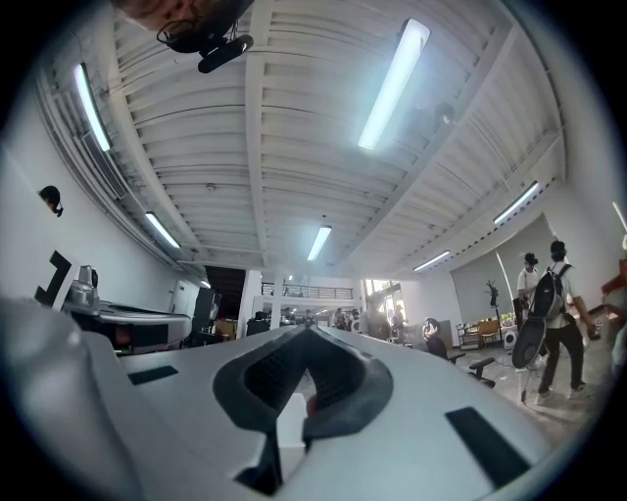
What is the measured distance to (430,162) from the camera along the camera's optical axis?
3.968ft

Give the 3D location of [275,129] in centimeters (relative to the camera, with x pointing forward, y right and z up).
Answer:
(121.1, -34.3, 124.6)

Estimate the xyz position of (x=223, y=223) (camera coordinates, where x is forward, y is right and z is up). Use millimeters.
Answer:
(2500, -1605, 549)

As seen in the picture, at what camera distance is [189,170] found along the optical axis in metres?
1.48

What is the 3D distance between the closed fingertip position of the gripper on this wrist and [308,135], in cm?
171.4

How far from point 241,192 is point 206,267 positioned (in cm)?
313.2

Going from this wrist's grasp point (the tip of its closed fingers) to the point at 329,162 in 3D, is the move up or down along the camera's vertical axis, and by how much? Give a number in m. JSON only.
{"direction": "up", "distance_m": 1.102}

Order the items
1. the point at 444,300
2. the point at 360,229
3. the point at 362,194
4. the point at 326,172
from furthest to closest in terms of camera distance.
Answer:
the point at 444,300, the point at 360,229, the point at 362,194, the point at 326,172

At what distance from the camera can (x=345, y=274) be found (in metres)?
4.26

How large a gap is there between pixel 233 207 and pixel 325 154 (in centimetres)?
161.8

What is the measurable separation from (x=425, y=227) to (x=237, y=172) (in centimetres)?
338.8

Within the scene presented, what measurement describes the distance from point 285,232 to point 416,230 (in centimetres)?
264.9

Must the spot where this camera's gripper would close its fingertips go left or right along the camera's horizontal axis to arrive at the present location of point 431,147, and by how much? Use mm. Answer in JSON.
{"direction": "right", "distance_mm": 1345}

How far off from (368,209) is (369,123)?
142.4 centimetres

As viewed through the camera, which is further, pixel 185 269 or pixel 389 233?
pixel 185 269

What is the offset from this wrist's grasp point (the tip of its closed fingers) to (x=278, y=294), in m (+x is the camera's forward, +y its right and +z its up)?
(3.545, -0.789, -1.002)

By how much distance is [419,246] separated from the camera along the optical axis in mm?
3136

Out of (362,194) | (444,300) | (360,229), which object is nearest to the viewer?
(362,194)

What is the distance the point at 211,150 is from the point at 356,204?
2055 mm

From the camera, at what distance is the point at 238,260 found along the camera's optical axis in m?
3.72

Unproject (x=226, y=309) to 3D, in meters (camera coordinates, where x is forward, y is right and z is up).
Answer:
(4.167, -2.643, -1.812)

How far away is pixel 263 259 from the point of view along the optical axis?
3526 millimetres

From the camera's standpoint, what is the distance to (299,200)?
207.2cm

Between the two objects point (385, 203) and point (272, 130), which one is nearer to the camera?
point (272, 130)

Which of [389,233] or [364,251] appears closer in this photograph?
[389,233]

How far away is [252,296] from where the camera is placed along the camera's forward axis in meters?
4.42

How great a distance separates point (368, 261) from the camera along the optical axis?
154.06 inches
